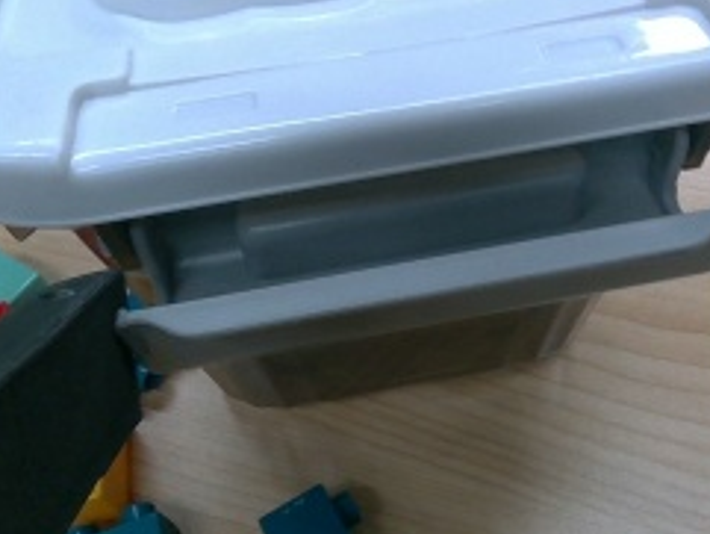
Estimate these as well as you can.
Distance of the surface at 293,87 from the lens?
8.5 centimeters.
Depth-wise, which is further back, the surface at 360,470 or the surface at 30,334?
The surface at 360,470.
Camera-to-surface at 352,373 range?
18.0 centimeters.
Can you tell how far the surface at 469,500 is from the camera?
18.2 centimeters.
